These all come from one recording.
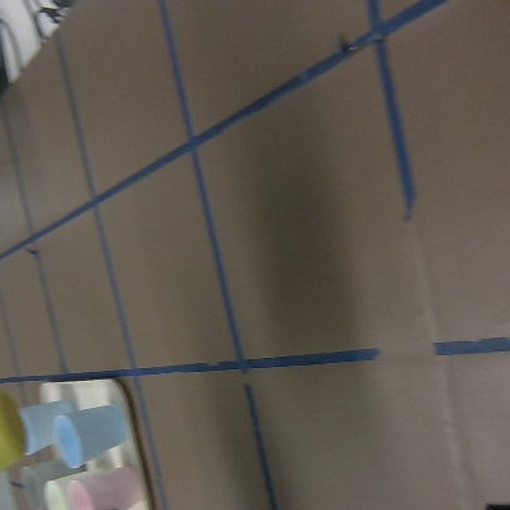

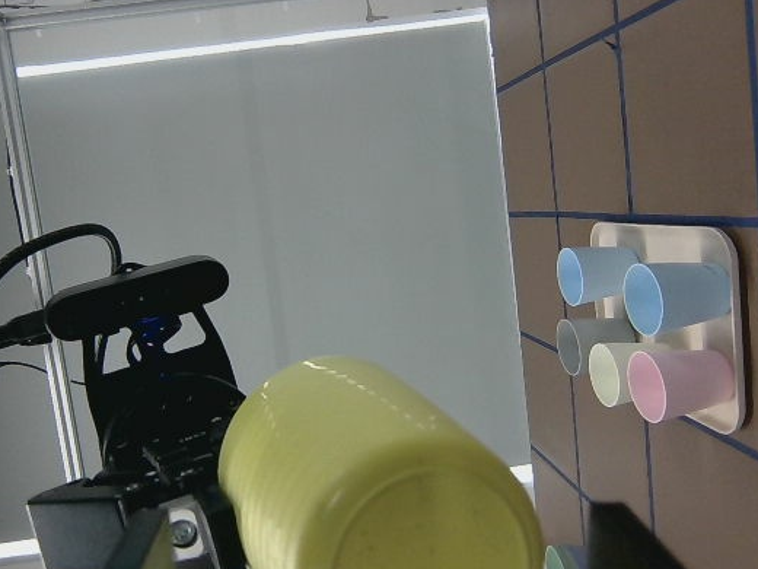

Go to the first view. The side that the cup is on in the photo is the left.
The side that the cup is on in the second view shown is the right.
